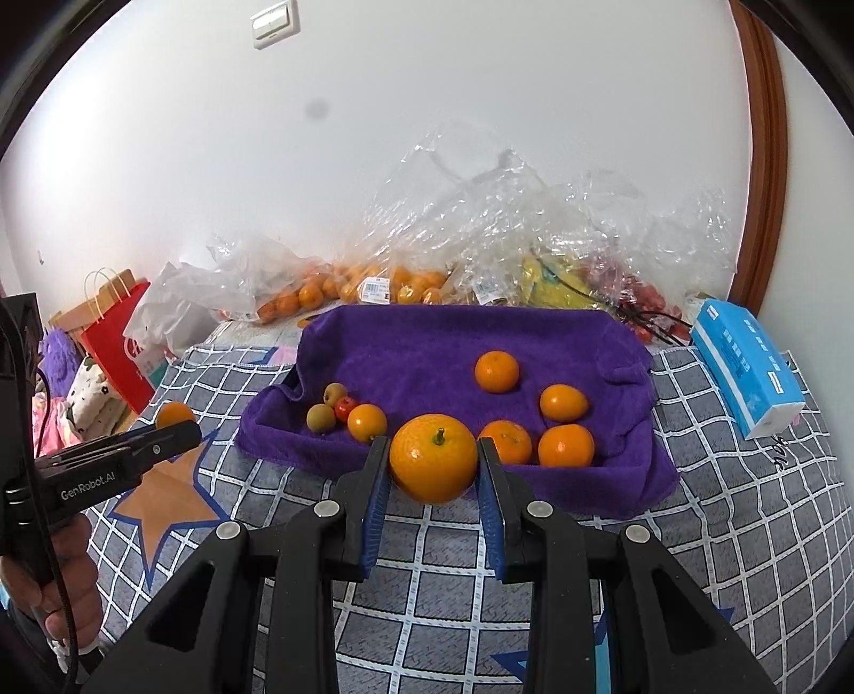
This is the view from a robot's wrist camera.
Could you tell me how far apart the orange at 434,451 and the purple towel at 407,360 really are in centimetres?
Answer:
26.5
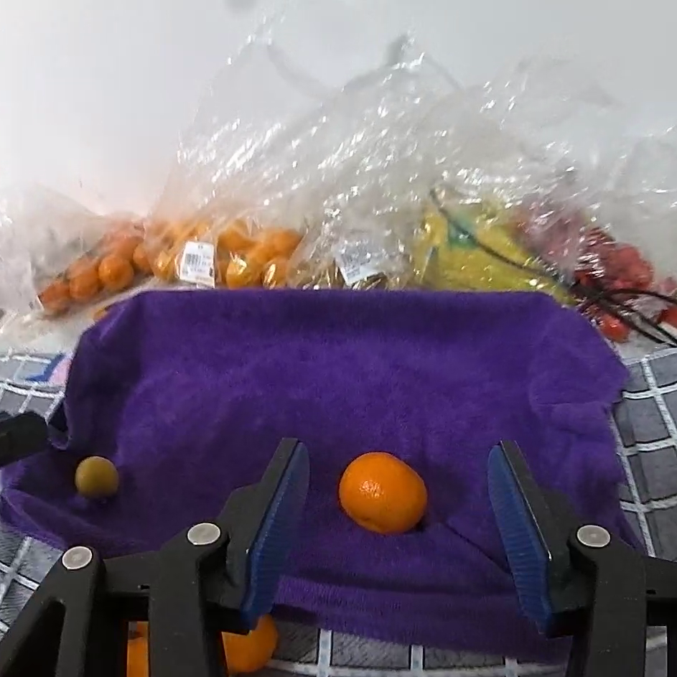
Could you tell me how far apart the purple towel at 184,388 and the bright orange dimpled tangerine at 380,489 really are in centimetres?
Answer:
17.7
